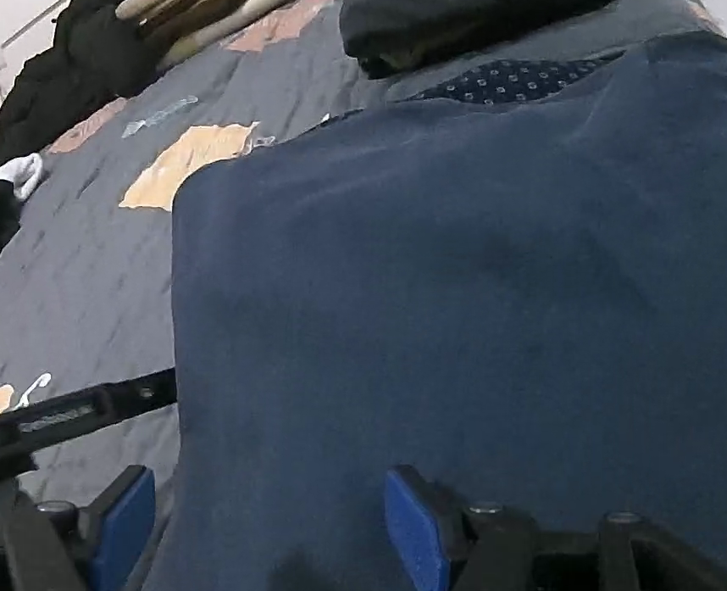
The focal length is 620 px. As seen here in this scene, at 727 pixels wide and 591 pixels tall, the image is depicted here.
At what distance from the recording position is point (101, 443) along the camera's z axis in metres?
0.43

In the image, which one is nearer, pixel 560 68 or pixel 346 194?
pixel 346 194

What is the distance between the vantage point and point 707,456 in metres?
0.14

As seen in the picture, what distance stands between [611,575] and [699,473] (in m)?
0.08

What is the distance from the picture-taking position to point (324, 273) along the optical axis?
214 mm

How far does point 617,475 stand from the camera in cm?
14.8

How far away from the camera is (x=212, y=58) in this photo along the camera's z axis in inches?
46.81

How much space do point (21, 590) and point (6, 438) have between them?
18.6cm

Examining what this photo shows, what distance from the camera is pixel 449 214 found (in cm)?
21.0

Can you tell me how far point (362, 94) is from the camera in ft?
1.76

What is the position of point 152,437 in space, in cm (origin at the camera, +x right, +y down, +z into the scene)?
(-14.3, 9.7, 40.7)

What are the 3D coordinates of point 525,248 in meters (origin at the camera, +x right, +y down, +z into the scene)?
(0.053, -0.015, 0.200)

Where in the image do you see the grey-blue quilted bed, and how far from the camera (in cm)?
(74,285), 68.3 cm

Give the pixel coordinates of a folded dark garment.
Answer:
(480, 1)

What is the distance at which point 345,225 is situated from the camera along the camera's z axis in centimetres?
21.9

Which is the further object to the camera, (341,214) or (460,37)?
(460,37)

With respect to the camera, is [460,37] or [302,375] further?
[460,37]

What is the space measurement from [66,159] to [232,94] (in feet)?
1.51

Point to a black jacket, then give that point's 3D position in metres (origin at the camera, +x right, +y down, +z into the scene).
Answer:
[74,56], at (-0.699, -0.611, 1.380)

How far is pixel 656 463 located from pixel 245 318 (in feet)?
0.47
